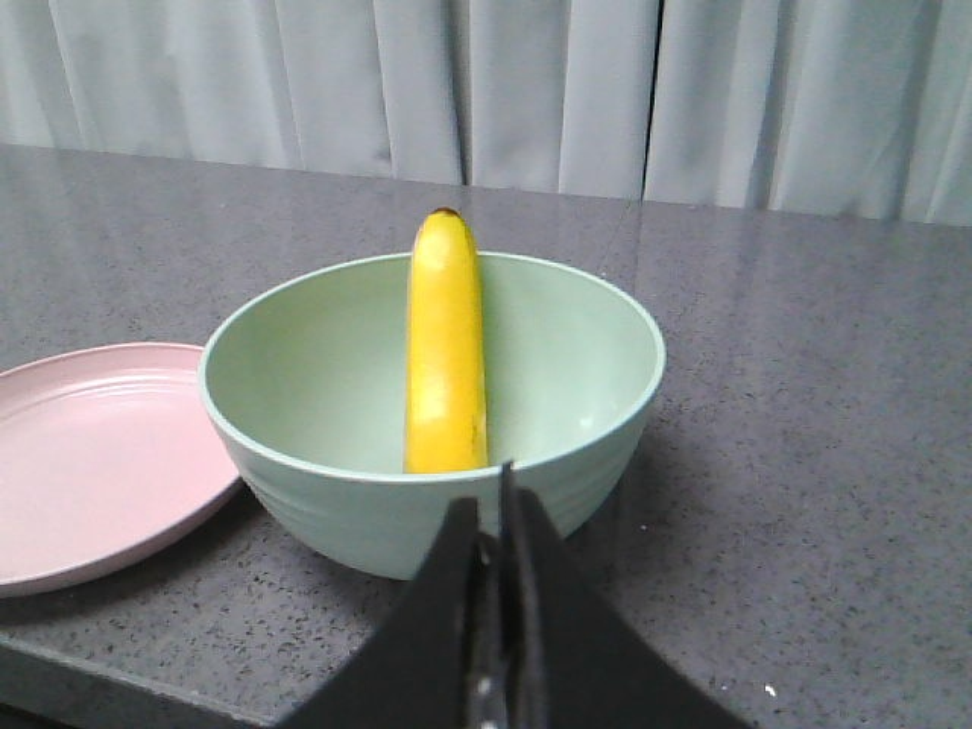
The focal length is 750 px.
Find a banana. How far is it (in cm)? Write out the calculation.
Location: (444, 350)
Edge pixels: (407, 340), (482, 340)
Size in the image = 482 - 407 = 75 px
Physical size ≈ 3.7 cm
Depth = focal length · physical size / size in the image = 750 · 3.7 / 75 = 37.0 cm
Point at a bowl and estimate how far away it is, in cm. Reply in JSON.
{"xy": [301, 371], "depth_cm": 38.8}
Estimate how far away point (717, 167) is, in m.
0.758
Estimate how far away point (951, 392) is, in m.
0.463
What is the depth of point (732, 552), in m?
0.349
